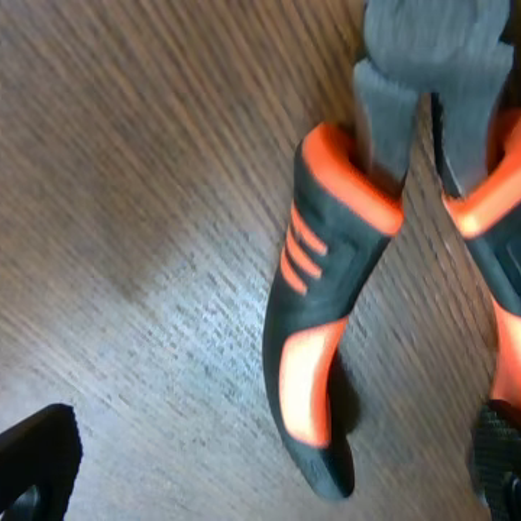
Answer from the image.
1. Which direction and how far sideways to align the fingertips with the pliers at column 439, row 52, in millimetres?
21 mm right.
